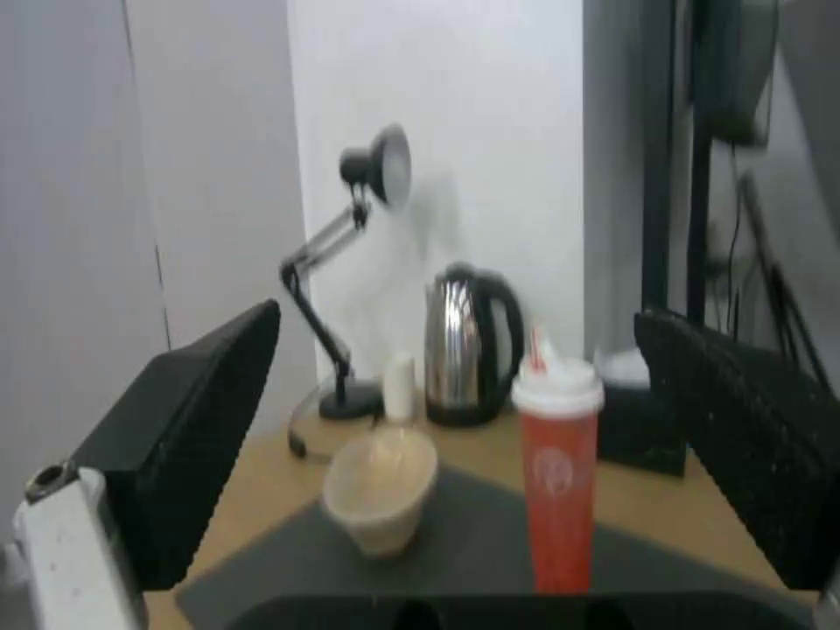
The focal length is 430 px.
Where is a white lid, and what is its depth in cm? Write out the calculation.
Position in the image: (556, 388)
Opposite edges: (520, 368), (603, 399)
Apparent span = sqrt((603 - 520)**2 + (399 - 368)**2) = 89 px
True span ~ 8.2 cm
Depth = focal length * true span / apparent span = 430 * 8.2 / 89 = 39.6 cm
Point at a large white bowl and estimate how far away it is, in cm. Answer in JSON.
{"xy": [383, 473], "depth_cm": 64.0}
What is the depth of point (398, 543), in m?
0.53
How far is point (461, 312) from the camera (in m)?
0.84
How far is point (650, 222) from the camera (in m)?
0.80
